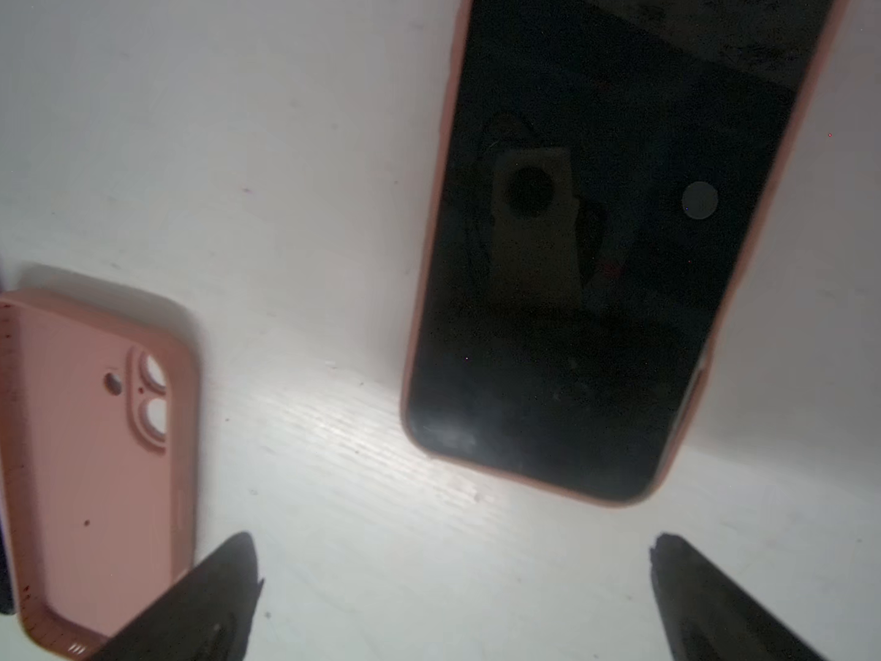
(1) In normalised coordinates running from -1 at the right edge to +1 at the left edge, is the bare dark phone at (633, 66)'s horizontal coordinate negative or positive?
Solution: negative
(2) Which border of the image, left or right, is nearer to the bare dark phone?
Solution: right
